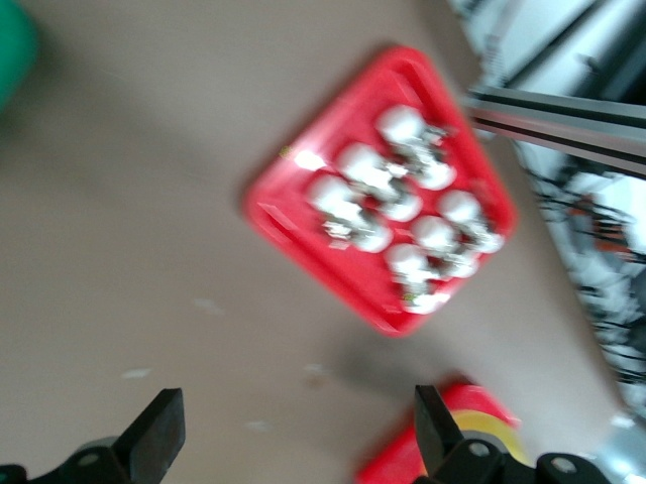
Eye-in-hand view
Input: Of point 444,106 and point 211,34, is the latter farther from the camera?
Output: No
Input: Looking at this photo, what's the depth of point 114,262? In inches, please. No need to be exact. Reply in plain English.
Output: In camera coordinates, point 114,262 has a depth of 17 inches.
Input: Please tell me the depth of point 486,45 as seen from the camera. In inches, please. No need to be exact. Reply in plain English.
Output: Seen from the camera, point 486,45 lies at a depth of 18 inches.
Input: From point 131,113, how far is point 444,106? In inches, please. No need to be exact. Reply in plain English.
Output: Measured in 3D, the distance from point 131,113 to point 444,106 is 13 inches.
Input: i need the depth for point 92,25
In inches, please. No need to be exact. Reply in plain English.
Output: Measured from the camera, point 92,25 is 13 inches away.
